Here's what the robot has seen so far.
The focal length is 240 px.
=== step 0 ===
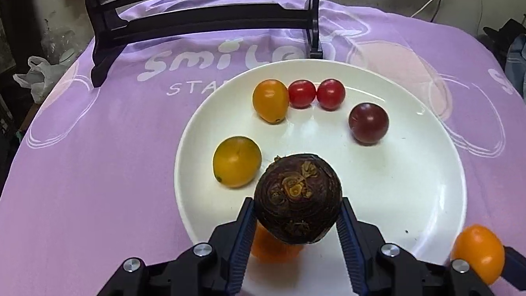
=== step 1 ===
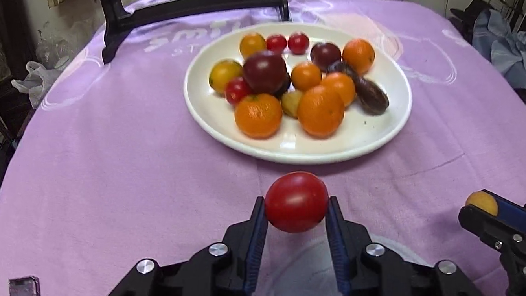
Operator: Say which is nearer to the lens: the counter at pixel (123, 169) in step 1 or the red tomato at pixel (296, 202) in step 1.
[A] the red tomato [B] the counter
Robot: [A]
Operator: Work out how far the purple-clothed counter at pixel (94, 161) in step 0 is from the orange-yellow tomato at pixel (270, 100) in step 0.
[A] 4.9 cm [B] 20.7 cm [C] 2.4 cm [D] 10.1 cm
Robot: [B]
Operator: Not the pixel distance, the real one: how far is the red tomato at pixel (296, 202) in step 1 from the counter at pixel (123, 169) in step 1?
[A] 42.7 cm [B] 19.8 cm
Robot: [B]
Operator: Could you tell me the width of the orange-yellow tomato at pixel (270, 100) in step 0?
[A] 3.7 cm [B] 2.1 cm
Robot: [A]
